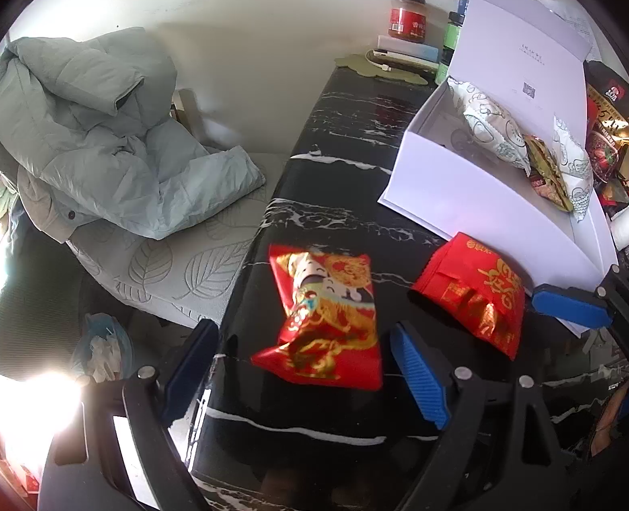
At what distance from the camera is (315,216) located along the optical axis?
0.518 ft

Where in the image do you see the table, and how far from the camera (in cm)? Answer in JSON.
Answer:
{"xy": [333, 163], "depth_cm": 18.5}

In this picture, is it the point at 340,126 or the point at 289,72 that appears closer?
the point at 340,126

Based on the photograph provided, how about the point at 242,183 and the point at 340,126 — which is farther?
the point at 242,183

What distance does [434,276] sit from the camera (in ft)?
0.415

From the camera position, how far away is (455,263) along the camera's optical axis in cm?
12.4

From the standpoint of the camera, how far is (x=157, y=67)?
0.366 meters

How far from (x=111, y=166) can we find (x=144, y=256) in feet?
0.664

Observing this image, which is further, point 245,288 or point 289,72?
point 289,72

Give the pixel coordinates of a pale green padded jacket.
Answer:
[95,127]

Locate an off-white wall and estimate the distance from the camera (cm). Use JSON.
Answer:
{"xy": [252, 47], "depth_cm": 40.2}

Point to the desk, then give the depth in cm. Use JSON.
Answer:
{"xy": [313, 163], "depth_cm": 18.5}

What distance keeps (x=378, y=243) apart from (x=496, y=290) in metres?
0.078

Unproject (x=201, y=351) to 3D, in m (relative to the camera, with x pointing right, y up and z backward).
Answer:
(-0.046, -0.040, -0.089)

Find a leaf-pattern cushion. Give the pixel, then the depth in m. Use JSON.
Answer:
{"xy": [184, 268], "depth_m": 0.441}

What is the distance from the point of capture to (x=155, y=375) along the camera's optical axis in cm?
6.4

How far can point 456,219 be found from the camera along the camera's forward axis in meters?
0.136

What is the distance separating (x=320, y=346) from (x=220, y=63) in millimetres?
662

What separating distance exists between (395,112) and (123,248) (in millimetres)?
546

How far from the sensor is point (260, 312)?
0.125 m

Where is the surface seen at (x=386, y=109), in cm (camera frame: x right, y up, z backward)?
(8.6, 17.0, -24.5)

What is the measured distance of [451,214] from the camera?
0.447ft
